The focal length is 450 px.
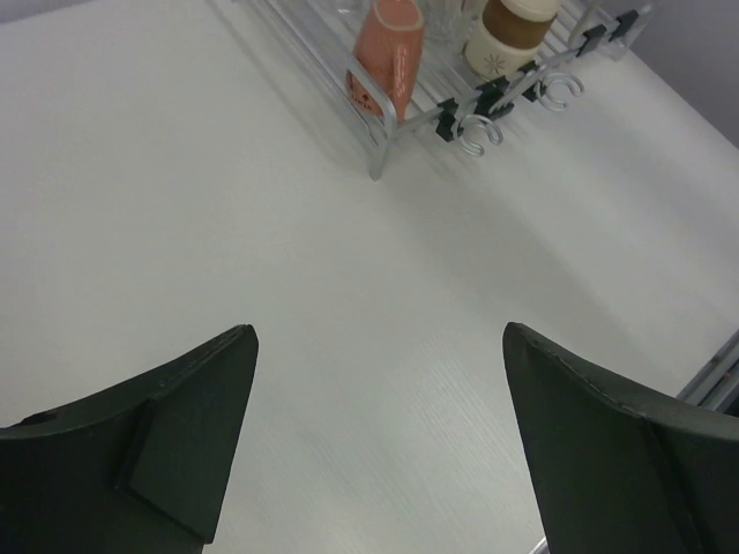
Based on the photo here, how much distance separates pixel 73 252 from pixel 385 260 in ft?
0.90

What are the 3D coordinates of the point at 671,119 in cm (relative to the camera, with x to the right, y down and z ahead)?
(38.8, -20.8, 58.5)

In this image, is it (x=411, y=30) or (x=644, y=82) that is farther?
(x=644, y=82)

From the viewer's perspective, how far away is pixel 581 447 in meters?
0.09

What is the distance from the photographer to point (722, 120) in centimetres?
61.2

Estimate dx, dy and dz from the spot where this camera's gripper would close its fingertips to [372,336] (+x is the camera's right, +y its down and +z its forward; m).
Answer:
(-0.004, 0.033, 0.251)

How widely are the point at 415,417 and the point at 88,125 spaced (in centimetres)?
41.5

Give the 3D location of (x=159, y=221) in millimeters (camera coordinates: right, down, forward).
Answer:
(-197, -52, 409)

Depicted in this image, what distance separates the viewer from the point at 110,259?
387 mm

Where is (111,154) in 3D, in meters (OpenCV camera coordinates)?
(-0.253, -0.118, 0.428)

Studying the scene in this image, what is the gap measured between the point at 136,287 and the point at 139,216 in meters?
0.07

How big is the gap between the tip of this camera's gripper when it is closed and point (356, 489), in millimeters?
248

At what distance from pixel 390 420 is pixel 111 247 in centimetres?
28.4

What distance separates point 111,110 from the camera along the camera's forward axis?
0.45 m

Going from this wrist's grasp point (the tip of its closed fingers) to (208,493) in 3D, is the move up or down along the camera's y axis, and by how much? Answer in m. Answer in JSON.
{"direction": "down", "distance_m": 0.033}

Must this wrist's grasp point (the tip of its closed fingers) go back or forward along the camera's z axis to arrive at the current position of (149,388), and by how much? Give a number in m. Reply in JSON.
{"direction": "back", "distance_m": 0.058}

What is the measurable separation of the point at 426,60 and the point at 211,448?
0.54 meters

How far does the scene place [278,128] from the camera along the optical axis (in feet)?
1.55

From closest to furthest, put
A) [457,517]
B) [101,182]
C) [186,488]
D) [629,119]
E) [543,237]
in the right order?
1. [186,488]
2. [457,517]
3. [101,182]
4. [543,237]
5. [629,119]

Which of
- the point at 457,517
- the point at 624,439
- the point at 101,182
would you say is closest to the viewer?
the point at 624,439

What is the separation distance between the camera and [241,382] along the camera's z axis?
0.14m

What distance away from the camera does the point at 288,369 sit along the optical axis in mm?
376

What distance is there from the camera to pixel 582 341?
0.43 meters

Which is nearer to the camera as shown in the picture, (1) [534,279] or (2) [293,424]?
(2) [293,424]

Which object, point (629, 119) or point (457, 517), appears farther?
point (629, 119)

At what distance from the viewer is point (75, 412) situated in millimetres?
78

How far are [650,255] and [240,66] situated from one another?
49.7cm
